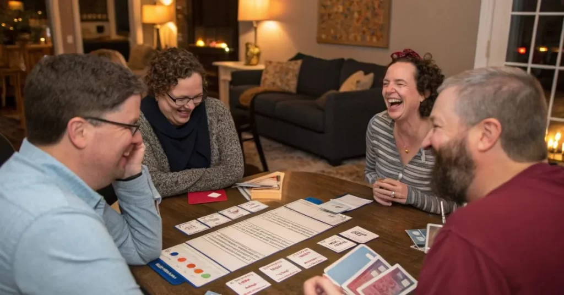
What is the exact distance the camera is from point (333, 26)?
5535mm

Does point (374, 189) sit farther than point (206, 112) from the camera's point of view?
No

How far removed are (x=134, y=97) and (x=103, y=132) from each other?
117 mm

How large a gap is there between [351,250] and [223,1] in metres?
7.26

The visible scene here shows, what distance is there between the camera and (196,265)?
4.16 feet

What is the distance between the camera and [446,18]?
436 centimetres

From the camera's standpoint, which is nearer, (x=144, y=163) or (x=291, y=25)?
(x=144, y=163)

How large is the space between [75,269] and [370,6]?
4.78 metres

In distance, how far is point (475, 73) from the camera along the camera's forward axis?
1055mm

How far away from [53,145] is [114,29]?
9.83 metres

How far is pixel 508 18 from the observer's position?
372cm

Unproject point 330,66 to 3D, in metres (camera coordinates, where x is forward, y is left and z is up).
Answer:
(5.31, -0.57, 0.95)

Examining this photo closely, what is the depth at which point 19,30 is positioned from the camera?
25.5 feet

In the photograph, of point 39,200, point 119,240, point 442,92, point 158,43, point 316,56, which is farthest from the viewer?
point 158,43

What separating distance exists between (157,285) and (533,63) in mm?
3586

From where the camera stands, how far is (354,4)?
525cm

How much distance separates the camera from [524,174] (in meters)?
0.92

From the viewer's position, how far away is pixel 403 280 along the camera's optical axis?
1180 millimetres

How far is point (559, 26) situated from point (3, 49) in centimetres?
705

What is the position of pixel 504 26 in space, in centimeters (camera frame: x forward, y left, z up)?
(375, -184, 100)

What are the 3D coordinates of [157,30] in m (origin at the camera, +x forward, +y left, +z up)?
(9.20, 2.51, 2.37)

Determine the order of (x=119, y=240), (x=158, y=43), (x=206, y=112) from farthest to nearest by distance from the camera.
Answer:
(x=158, y=43)
(x=206, y=112)
(x=119, y=240)
